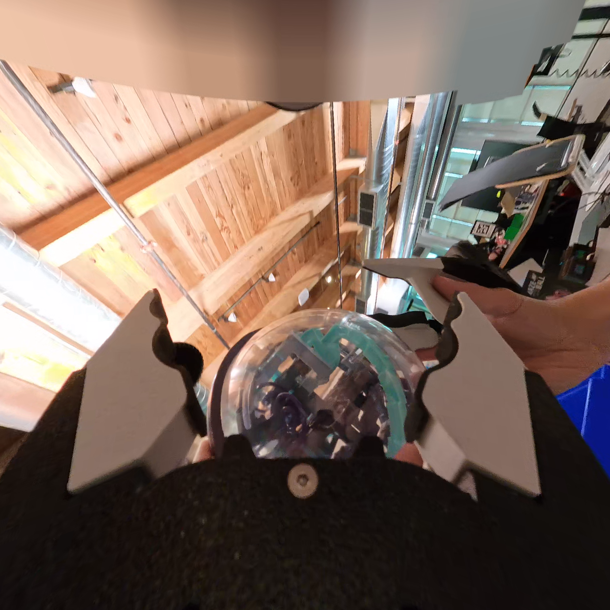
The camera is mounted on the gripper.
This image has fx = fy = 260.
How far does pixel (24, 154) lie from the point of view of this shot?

Around 62.4 in.

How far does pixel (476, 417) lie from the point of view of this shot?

Around 2.6 in.

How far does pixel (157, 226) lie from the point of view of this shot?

Around 93.8 in.

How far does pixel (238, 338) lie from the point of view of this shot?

Around 158.8 in.

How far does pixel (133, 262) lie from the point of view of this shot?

Around 92.4 in.

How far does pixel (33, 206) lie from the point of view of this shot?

Around 67.2 in.

